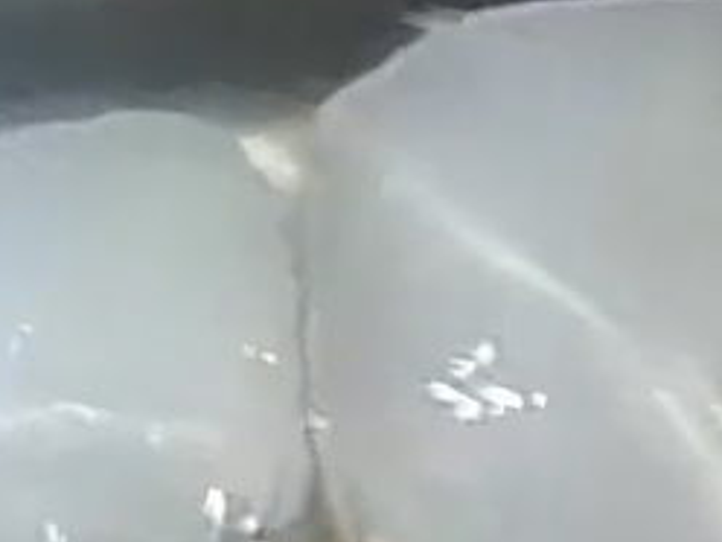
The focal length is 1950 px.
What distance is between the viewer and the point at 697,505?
0.620 meters

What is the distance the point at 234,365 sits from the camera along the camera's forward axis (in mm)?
633

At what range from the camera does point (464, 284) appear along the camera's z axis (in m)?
0.637

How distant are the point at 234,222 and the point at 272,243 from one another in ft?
0.049

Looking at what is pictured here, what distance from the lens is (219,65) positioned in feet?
2.262

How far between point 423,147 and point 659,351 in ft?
0.333

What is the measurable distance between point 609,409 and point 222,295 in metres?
0.131

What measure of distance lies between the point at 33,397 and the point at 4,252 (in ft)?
0.170

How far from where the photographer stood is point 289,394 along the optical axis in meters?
0.629

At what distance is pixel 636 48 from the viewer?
0.632m

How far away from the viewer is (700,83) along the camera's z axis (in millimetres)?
631

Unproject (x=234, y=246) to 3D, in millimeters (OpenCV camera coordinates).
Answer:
(-41, -8, 641)

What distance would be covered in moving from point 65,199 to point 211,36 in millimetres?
79

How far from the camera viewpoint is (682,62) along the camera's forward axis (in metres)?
0.631

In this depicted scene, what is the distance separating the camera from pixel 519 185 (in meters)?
0.638

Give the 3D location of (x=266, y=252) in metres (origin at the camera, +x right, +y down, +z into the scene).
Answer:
(-0.031, -0.006, 0.638)

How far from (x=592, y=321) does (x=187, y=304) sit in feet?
0.436

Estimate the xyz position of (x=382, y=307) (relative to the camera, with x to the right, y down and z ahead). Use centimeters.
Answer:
(0.7, 1.2, 63.5)
